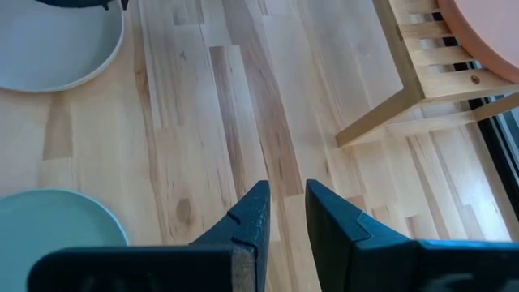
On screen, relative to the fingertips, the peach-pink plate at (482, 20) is higher.
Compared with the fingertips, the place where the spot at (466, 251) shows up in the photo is lower.
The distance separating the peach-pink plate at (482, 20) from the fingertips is 25.1 centimeters.
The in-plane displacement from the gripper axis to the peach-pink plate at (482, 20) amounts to 17.9 centimeters right and 7.9 centimeters up.
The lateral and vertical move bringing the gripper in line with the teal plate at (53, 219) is 24.6 centimeters left and 12.2 centimeters down.
